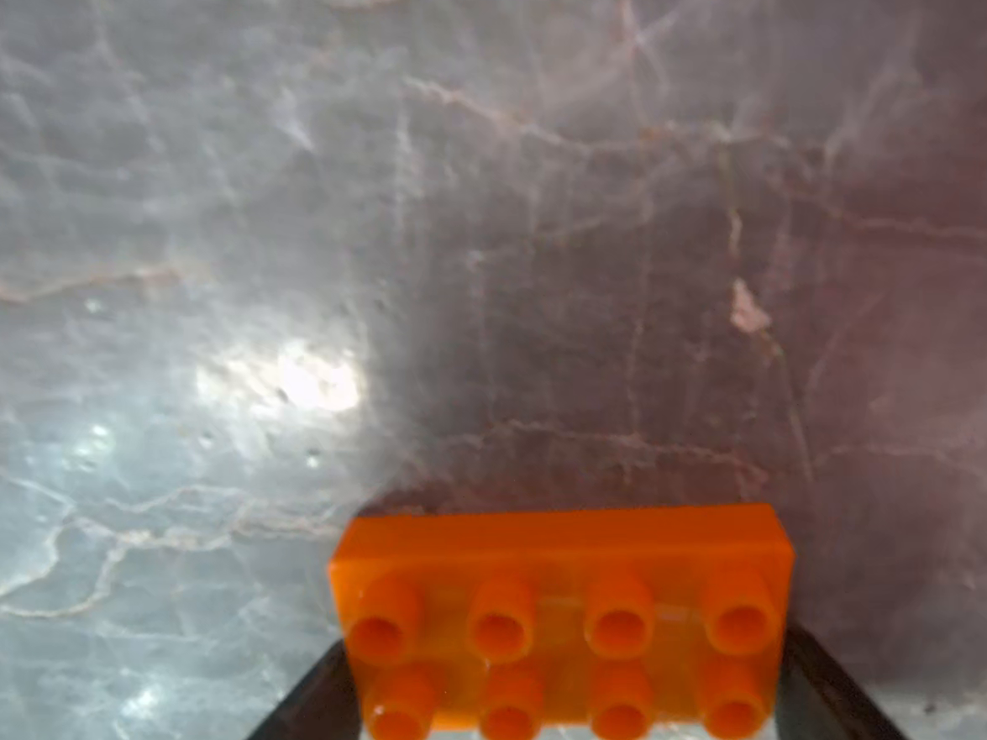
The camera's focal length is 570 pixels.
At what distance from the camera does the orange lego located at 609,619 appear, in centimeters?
About 7.8 centimeters.

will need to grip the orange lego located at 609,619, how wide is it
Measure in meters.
0.030 meters or so.

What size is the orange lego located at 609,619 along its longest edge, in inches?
Around 2.4 inches, longest side.

